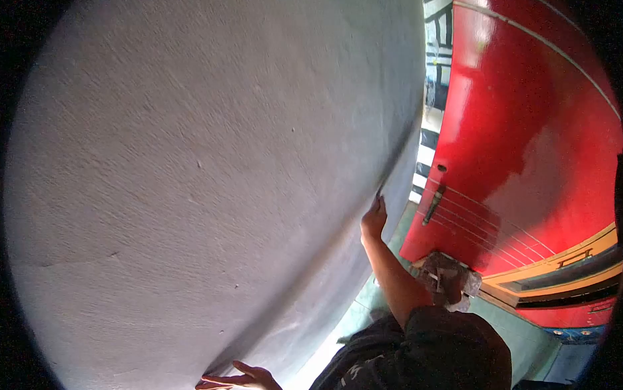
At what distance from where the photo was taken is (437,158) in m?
0.335

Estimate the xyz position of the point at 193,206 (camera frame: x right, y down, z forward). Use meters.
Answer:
(-0.099, 0.009, 0.151)

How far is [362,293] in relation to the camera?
4.207 ft

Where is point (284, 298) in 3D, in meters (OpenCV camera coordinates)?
(-0.056, 0.212, 0.383)

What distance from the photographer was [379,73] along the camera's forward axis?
1.030 ft

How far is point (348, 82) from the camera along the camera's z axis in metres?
0.254

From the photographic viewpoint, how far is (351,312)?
1.275m

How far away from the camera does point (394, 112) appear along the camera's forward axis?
1.490ft

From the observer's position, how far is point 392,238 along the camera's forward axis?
4.715ft

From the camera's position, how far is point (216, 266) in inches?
7.80

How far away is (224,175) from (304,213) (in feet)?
0.526

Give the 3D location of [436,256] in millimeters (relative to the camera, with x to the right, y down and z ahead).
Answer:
(494, 241, 680)

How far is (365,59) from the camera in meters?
0.260

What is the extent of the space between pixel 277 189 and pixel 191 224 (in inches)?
4.28

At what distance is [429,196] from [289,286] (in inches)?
16.25
